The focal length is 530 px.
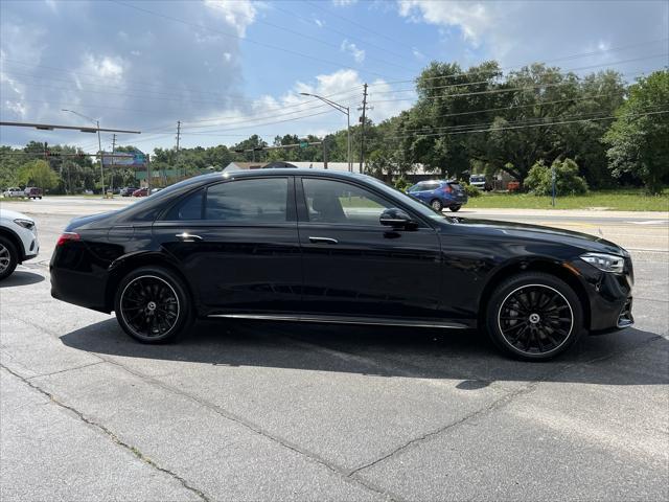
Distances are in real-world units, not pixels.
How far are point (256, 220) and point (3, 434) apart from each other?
2.46 meters

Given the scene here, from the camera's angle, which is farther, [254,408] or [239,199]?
[239,199]

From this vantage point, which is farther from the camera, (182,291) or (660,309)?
(660,309)

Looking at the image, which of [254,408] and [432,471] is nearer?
[432,471]

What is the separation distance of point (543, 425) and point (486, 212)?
2507cm

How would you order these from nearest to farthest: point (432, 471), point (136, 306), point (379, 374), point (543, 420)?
point (432, 471) < point (543, 420) < point (379, 374) < point (136, 306)

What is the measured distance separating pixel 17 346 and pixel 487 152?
5817cm

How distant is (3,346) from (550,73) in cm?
6509

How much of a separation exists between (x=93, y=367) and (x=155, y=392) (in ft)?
2.95

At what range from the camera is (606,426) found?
3330 mm

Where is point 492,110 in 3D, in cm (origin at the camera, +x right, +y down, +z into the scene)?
(1778, -1578, 6000)

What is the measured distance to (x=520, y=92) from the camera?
59.4 metres

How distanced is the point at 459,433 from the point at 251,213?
2641mm

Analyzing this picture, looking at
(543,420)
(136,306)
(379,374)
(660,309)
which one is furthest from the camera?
(660,309)

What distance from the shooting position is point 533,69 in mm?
60281

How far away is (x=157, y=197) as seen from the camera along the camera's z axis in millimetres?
5156

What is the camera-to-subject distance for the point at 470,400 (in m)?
3.72

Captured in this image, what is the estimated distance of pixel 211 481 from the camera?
2775 millimetres

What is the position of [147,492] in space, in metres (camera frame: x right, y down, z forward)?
(-0.94, 1.21, 2.69)

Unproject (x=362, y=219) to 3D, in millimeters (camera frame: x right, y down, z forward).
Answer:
(240, -276, 4633)

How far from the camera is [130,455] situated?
3049mm

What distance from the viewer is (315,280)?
4.62 m

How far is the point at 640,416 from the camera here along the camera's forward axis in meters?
3.45
